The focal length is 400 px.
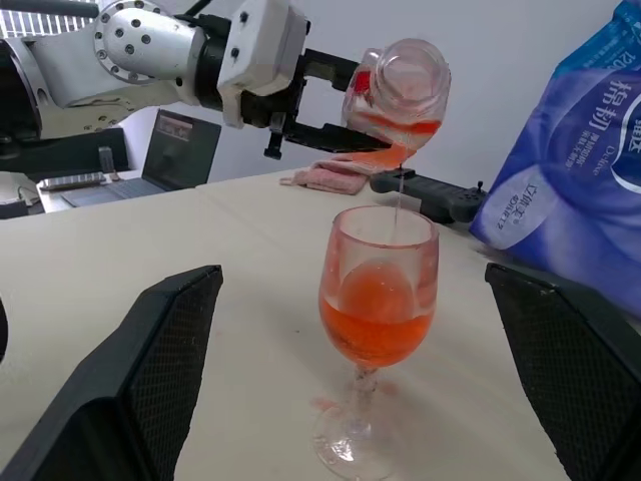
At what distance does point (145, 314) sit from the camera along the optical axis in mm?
72

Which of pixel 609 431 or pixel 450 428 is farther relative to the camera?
pixel 450 428

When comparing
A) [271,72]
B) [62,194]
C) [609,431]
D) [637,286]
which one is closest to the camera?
[609,431]

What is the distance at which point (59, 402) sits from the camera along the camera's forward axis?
2.26 inches

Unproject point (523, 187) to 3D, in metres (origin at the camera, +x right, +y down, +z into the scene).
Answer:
(0.293, -0.076, 0.547)

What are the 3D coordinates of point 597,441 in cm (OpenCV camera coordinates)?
(4.7, 3.3, 6.5)

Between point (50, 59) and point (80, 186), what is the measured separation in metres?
0.93

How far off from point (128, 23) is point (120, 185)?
942 millimetres

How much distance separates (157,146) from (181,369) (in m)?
1.21

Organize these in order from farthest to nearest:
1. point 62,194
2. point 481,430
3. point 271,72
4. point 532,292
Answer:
point 62,194, point 481,430, point 271,72, point 532,292

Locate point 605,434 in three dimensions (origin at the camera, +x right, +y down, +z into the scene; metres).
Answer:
(0.047, 0.031, 0.063)

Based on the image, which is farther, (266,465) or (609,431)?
(266,465)

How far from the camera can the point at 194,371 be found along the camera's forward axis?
0.272 feet

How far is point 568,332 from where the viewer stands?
72 millimetres

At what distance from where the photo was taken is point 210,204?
71.8 centimetres

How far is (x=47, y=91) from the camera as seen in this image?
26.2 cm

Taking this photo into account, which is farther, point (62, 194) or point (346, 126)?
point (62, 194)

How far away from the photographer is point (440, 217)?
0.69m

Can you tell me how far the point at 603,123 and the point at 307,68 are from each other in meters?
0.44

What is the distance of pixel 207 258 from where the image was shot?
0.54m

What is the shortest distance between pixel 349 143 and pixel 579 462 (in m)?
0.23

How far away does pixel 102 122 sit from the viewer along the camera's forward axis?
295 millimetres

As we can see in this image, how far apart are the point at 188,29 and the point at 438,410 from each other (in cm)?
34.9
